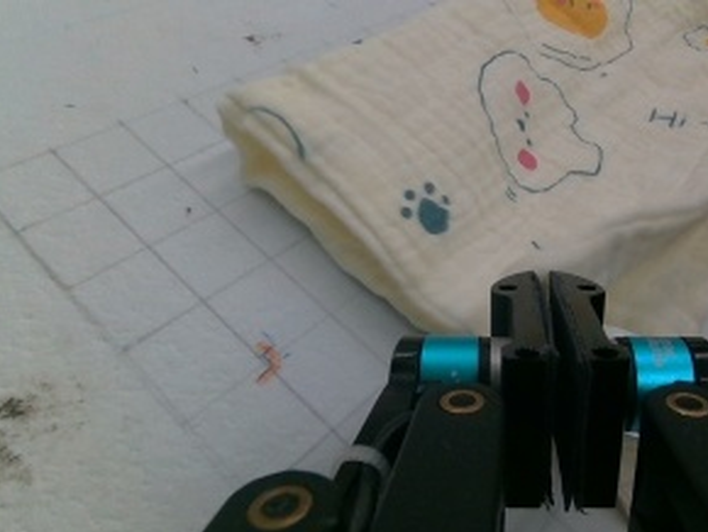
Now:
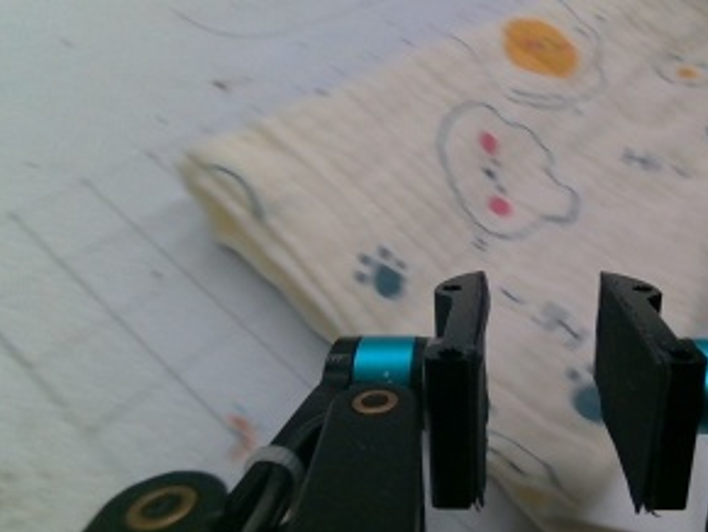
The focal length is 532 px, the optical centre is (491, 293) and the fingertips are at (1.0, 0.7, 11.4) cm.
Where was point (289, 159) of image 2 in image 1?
[329, 101]
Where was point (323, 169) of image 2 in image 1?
[364, 109]
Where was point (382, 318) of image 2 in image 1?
[427, 253]
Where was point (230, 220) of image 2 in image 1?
[272, 160]
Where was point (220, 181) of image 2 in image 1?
[263, 122]
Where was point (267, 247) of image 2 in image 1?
[310, 185]
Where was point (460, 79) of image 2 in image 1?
[493, 28]
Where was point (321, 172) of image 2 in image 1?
[361, 112]
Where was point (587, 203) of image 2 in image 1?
[611, 159]
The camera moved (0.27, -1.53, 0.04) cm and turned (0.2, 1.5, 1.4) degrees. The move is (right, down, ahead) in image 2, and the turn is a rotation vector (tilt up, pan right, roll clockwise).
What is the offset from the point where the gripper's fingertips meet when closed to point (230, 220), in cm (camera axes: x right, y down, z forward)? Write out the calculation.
In image 1: (272, 160)
Lens distortion: small
With the camera's turn undone = (272, 160) rotated by (-0.2, -1.5, -1.4) degrees = (253, 166)
Parallax in y = 166 - 220 = -54 px
Pixels from centre = 166 - 293 = -127 px
Depth = (focal length * move down - pixels from centre * move ahead) / parallax = (532 * (-1.53) - (-127) * 0.04) / (-54) = (-813.96 - (-5.08)) / (-54) = -808.88 / (-54) = 15.0 cm
Right of the camera = (x - centre x) * depth / focal length = (230 - 491) * 15.0 / 532 = -7.4 cm
Down from the camera = (y - centre y) * depth / focal length = (220 - 293) * 15.0 / 532 = -2.1 cm
From the fingertips = (right, down, depth) - fingertips = (-7.4, -2.1, 15.0) - (1.0, 0.7, 11.4) = (-8.4, -2.8, 3.6) cm
Is that point where the fingertips would close? no
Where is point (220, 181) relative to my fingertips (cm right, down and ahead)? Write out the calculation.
In image 1: (263, 122)
Lens distortion: small
With the camera's turn undone = (263, 122) rotated by (-0.2, -1.5, -1.4) degrees = (242, 128)
Parallax in y = 128 - 181 = -53 px
Pixels from centre = 128 - 293 = -165 px
Depth = (focal length * move down - pixels from centre * move ahead) / parallax = (532 * (-1.53) - (-165) * 0.04) / (-53) = (-813.96 - (-6.6)) / (-53) = -807.36 / (-53) = 15.2 cm
Right of the camera = (x - centre x) * depth / focal length = (220 - 491) * 15.2 / 532 = -7.7 cm
Down from the camera = (y - centre y) * depth / focal length = (181 - 293) * 15.2 / 532 = -3.2 cm
From the fingertips = (right, down, depth) - fingertips = (-7.7, -3.2, 15.2) - (1.0, 0.7, 11.4) = (-8.7, -3.9, 3.8) cm
Is that point where the fingertips would close? no
